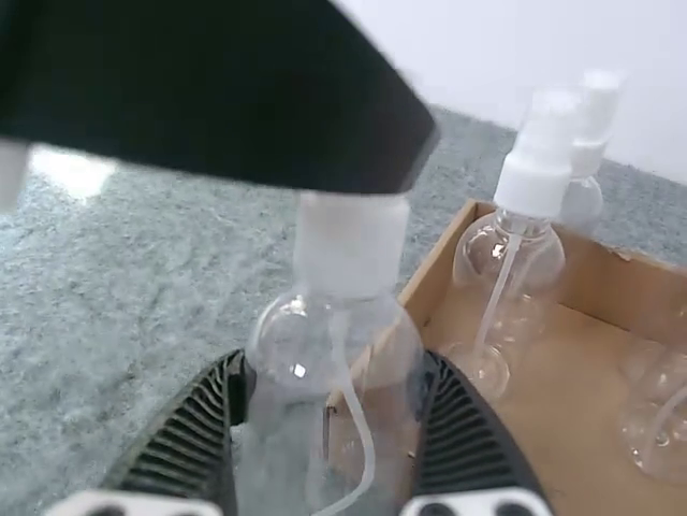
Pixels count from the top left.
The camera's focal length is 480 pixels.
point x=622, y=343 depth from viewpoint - 27.4 centimetres
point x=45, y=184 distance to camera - 37.1 centimetres
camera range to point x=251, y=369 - 11.6 centimetres
